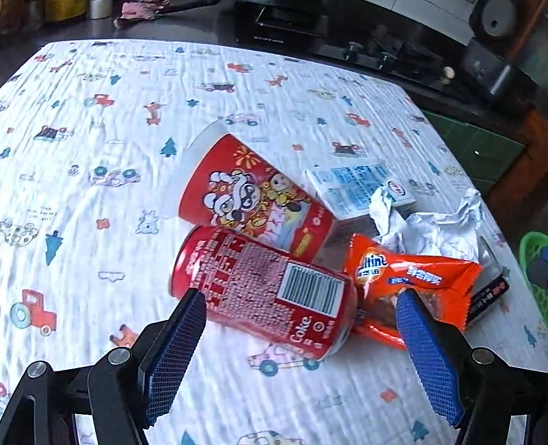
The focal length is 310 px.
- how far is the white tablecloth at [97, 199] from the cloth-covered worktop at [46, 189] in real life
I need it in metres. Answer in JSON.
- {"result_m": 0.062}
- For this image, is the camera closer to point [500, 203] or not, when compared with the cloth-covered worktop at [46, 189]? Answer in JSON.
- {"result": false}
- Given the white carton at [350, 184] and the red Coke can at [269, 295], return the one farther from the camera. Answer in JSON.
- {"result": "white carton"}
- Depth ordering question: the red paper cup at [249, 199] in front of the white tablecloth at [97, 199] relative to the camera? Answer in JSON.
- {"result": true}
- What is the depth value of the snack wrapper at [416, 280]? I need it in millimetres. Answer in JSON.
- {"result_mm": 202}
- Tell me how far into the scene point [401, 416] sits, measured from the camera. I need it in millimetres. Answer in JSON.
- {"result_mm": 195}
